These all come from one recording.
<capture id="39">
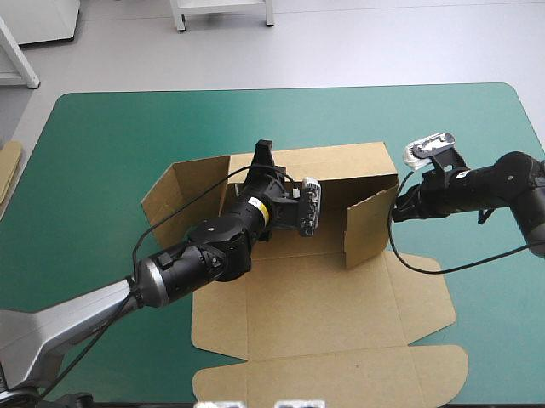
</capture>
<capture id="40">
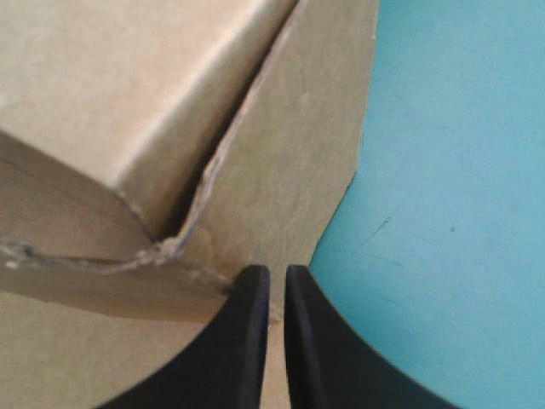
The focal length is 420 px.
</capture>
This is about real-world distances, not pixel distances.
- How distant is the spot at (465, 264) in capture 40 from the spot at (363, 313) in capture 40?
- 6.5 centimetres
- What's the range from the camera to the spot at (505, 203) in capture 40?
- 24.7 centimetres
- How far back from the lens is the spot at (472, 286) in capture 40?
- 24.0 centimetres
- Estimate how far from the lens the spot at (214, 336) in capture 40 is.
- 8.1 centimetres
